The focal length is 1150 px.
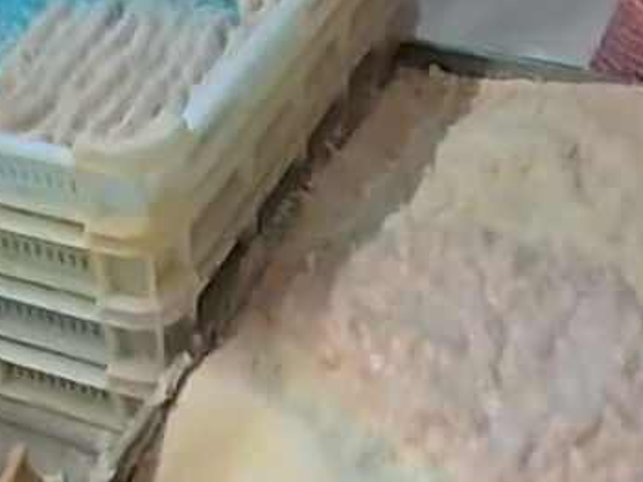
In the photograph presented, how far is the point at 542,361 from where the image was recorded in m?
0.714

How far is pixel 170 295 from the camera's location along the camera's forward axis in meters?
0.701

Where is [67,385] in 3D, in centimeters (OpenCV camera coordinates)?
(-17.6, 10.0, 79.2)

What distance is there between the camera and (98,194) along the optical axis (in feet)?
2.136

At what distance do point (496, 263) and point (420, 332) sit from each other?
87 mm

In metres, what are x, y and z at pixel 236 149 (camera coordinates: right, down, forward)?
(-0.055, -0.059, 0.737)

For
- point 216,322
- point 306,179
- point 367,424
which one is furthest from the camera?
point 306,179

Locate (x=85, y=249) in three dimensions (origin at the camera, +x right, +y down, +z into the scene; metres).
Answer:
(-0.142, 0.005, 0.686)

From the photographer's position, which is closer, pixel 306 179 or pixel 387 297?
pixel 387 297

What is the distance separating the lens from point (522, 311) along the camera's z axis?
0.741 m

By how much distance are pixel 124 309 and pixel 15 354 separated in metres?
0.128

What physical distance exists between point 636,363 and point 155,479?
0.294 metres

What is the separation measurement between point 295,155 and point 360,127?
122mm

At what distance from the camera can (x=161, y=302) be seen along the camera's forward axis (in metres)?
0.697

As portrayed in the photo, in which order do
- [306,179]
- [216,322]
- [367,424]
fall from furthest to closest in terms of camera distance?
1. [306,179]
2. [216,322]
3. [367,424]

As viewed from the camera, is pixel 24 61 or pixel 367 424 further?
pixel 24 61

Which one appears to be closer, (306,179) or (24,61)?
(24,61)

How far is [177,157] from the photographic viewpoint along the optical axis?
0.656 meters

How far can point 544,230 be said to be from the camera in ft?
2.715

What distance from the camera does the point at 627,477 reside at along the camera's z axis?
0.639 meters

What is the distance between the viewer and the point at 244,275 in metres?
0.788

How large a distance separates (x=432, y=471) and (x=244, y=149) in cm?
24.2

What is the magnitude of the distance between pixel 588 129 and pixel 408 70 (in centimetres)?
18.3
